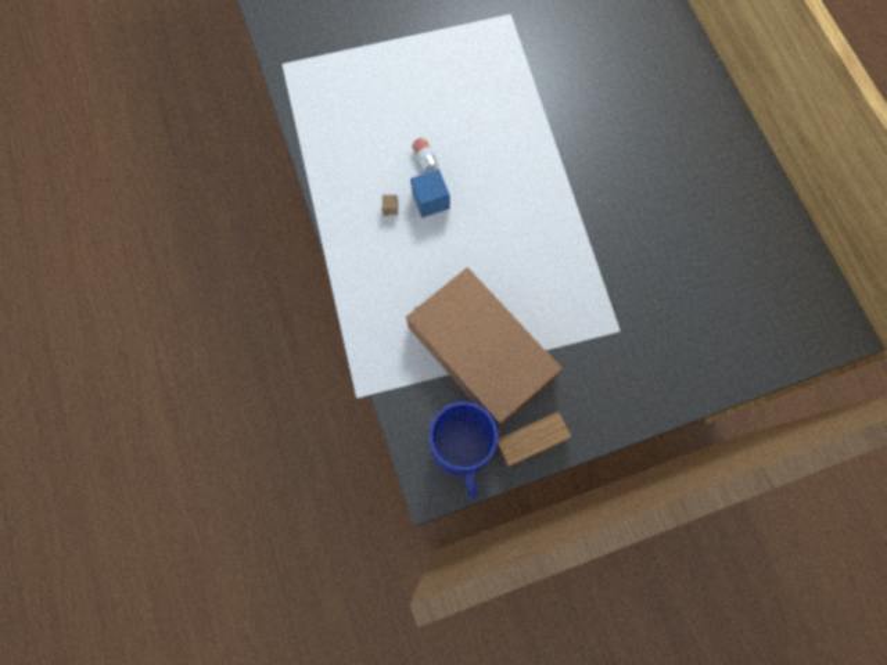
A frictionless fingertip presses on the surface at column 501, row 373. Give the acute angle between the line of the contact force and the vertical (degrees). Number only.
0
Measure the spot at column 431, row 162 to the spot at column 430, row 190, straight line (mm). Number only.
62
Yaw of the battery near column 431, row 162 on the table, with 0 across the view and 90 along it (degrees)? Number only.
65
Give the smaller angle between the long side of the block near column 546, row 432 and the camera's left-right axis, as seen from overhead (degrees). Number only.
24
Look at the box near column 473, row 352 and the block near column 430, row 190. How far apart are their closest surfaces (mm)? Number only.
118
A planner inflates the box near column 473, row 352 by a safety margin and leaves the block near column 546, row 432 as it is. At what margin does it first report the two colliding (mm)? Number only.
16
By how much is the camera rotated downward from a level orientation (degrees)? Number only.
74
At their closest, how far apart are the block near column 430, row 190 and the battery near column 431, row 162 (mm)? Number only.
21
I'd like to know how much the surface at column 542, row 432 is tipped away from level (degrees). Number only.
0
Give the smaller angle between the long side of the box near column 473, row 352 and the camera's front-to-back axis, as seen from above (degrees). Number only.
39
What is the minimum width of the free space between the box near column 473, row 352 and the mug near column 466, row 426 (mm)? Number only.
11
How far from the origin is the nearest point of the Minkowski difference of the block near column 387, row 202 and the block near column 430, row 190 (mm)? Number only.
24
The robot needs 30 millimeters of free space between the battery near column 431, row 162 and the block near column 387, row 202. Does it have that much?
Yes.
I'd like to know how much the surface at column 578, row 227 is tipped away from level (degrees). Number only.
0
